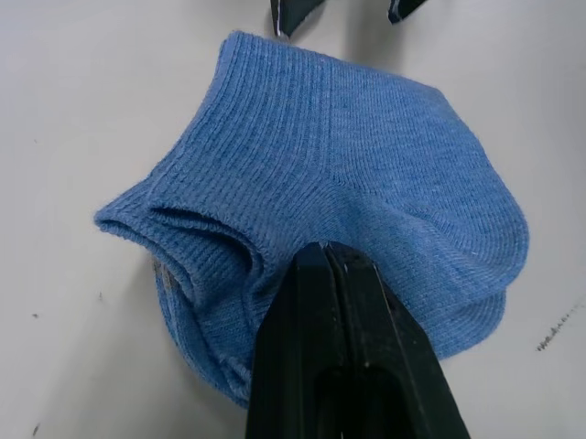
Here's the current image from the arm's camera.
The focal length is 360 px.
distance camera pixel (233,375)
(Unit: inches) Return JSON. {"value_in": 3.1}
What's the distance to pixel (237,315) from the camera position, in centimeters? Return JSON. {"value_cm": 8.2}
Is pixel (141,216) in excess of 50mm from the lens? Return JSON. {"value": true}
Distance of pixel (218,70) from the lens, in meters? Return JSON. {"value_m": 0.111}
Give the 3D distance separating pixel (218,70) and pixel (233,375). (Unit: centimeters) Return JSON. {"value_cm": 8.6}
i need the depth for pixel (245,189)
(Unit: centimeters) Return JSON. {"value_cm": 9.0}
